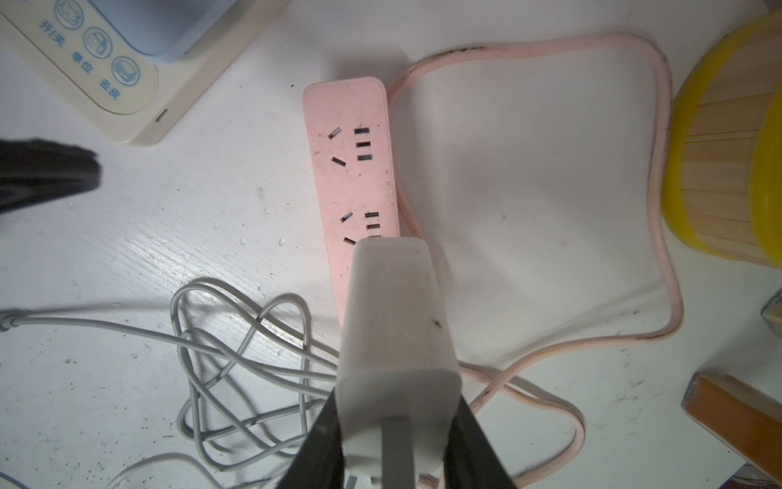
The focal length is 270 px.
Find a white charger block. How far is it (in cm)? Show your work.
Pixel: (397, 372)
Endpoints: (340, 357), (455, 357)
Apparent size = 455 - 340 = 115 px
Actual size ≈ 3.0 cm
Distance = focal length * actual size / apparent size = 270 * 3.0 / 115 = 7.0 cm
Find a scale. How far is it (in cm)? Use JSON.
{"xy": [131, 58], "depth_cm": 13.6}
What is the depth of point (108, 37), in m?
0.13
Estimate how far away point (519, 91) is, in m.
0.18
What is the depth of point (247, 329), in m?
0.20
